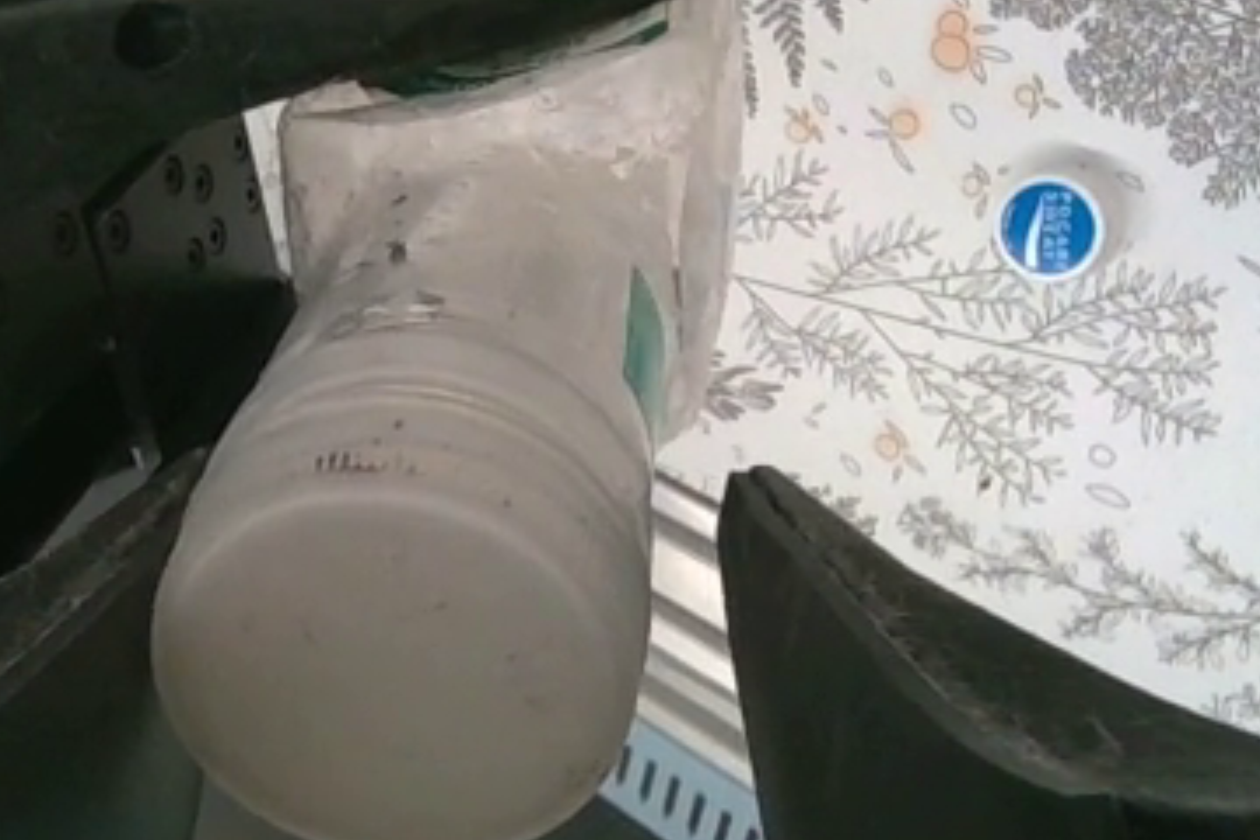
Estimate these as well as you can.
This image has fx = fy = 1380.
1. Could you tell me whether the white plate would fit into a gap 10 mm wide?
I don't see a white plate.
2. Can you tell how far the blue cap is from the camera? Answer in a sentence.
The depth is 357 mm.
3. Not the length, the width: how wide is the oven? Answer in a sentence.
No oven in view, so I can't say.
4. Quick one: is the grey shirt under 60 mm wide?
There isn't a grey shirt in this view.
